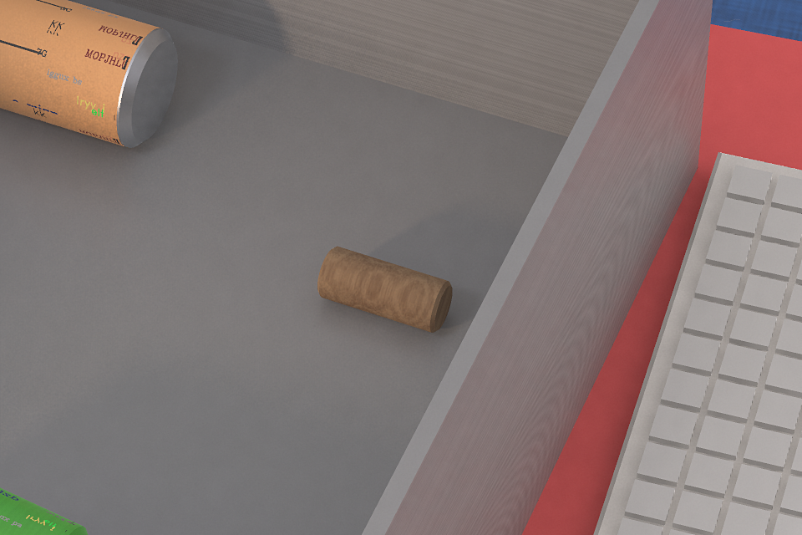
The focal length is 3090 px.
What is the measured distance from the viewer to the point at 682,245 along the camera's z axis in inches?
51.19

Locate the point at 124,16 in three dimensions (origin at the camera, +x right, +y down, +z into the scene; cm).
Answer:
(-12.4, -11.3, 138.8)

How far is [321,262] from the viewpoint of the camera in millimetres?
1293

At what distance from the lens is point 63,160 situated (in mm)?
1332

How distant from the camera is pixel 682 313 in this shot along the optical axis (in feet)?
4.13

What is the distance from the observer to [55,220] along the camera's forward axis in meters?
1.31

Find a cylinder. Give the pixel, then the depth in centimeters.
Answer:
(384, 289), 125.7 centimeters

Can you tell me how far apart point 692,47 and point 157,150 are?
0.24m

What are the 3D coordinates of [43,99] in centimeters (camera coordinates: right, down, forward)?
(-15.2, -7.1, 131.3)

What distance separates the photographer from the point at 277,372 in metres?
1.26

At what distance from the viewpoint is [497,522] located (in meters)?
1.16

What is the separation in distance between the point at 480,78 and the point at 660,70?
152 mm

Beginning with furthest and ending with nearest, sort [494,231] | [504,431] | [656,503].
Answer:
[494,231]
[656,503]
[504,431]

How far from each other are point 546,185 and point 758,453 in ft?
0.58

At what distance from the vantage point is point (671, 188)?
1.28 meters

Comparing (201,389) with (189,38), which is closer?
(201,389)

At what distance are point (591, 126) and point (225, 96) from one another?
0.28 meters

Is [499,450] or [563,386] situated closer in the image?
[499,450]
